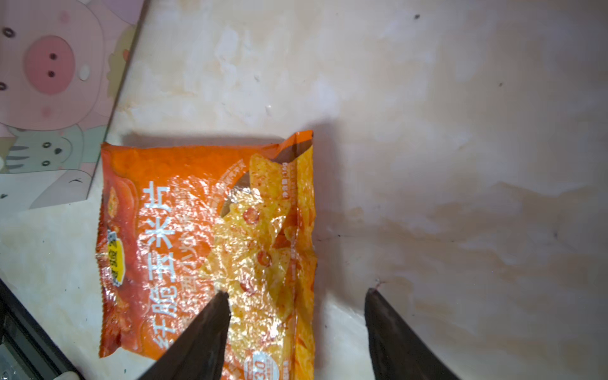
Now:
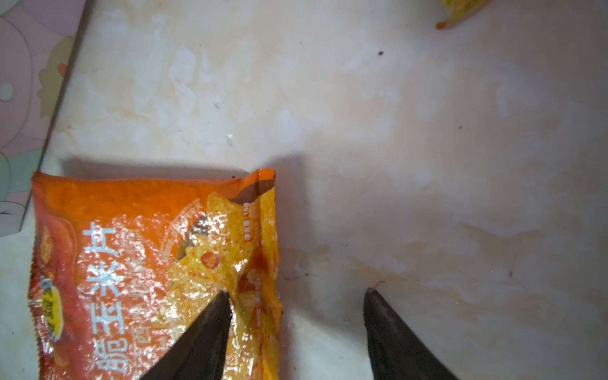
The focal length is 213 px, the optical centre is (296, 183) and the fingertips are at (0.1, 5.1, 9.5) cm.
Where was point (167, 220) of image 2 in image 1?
[214, 179]
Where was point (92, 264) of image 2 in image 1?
[150, 219]
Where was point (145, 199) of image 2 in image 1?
[195, 161]
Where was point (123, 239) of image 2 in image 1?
[176, 196]
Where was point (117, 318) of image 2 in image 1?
[169, 267]
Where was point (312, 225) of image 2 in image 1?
[345, 188]
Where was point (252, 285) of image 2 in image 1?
[288, 241]
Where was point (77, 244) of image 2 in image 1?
[138, 201]
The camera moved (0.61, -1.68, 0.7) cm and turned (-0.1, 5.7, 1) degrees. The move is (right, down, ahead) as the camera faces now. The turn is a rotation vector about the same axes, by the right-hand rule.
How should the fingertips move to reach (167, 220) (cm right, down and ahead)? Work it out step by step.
Match in image 1: (214, 179)
Lens distortion: small
Without the rotation = (214, 179) rotated by (0.1, -5.7, -1) degrees = (189, 180)
Shift in y = 180 - 220 = -40 px
Pixels from centre = 180 - 183 = -3 px
Depth = (focal length * move down - pixels from centre * move ahead) / shift = (213 * (-1.68) - (-3) * 0.7) / (-40) = (-357.84 - (-2.1)) / (-40) = -355.74 / (-40) = 8.9 cm
Right of the camera = (x - centre x) * depth / focal length = (167 - 296) * 8.9 / 213 = -5.4 cm
Down from the camera = (y - centre y) * depth / focal length = (220 - 183) * 8.9 / 213 = 1.5 cm
Offset = (right, down, depth) - fingertips = (-5.4, 1.5, 8.9) - (0.1, 5.1, 9.5) = (-5.5, -3.6, -0.6) cm
If I closed now, would that point be between the fingertips? no
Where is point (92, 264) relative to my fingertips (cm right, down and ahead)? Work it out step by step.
Match in image 1: (150, 219)
Lens distortion: small
Without the rotation = (150, 219) rotated by (0.1, -5.7, -1) degrees = (117, 224)
Shift in y = 224 - 264 = -40 px
Pixels from centre = 224 - 183 = 41 px
Depth = (focal length * move down - pixels from centre * move ahead) / shift = (213 * (-1.68) - 41 * 0.7) / (-40) = (-357.84 - 28.7) / (-40) = -386.54 / (-40) = 9.7 cm
Right of the camera: about -9.3 cm
Down from the camera: about 3.5 cm
Offset = (right, down, depth) - fingertips = (-9.3, 3.5, 9.7) - (0.1, 5.1, 9.5) = (-9.4, -1.6, 0.2) cm
If I closed now, would that point be between the fingertips? no
